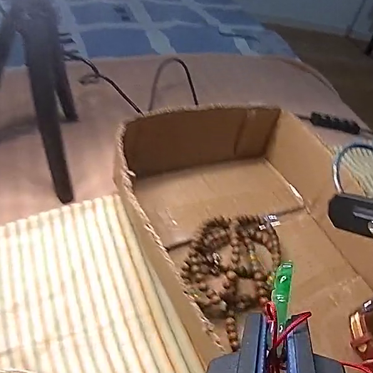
Report the depth value at the small green jade-like pendant near (283, 286). Roughly is fine.
5 in
The point at (357, 99) vs the point at (8, 127): how much deeper into the scene is the first? Roughly is fine.
39 in
Distance, the point at (311, 21) to the small green jade-like pendant near (283, 286)? Roughly is fine.
80 in
